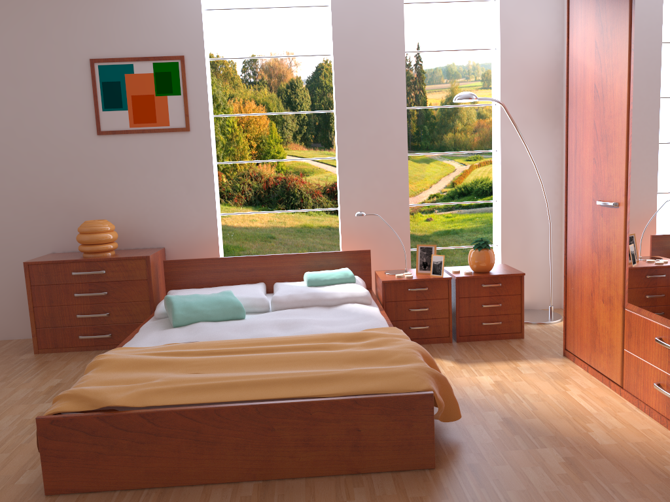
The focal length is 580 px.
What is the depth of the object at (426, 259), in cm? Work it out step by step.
Endpoints: (426, 244), (426, 274)
Actual span ≈ 19.2 cm
Span in pixels = 274 − 244 = 30 px
Distance = focal length × actual span ÷ span in pixels = 580 × 19.2 ÷ 30 = 371.2 cm
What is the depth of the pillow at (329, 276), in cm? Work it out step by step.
Endpoints: (304, 280), (354, 275)
Actual span ≈ 33.5 cm
Span in pixels = √((354 − 304)² + (280 − 275)²) = 50 px
Distance = focal length × actual span ÷ span in pixels = 580 × 33.5 ÷ 50 = 388.6 cm
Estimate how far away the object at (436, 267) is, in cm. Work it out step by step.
Endpoints: (438, 255), (436, 276)
Actual span ≈ 13.5 cm
Span in pixels = √((438 − 436)² + (276 − 255)²) = 21 px
Distance = focal length × actual span ÷ span in pixels = 580 × 13.5 ÷ 21 = 372.9 cm
